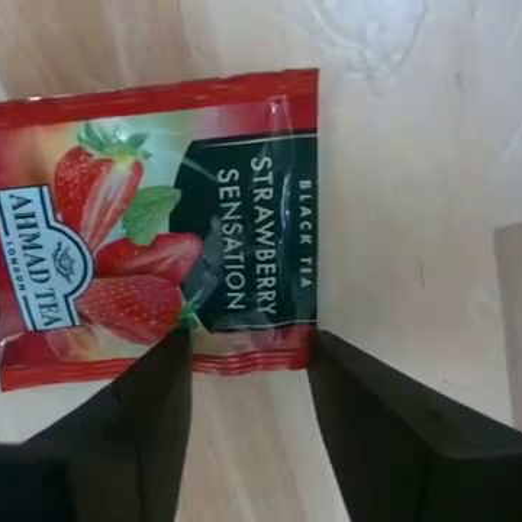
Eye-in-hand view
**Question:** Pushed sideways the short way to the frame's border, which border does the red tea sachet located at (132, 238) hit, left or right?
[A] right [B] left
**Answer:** B

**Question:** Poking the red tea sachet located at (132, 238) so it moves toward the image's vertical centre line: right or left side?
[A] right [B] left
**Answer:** B

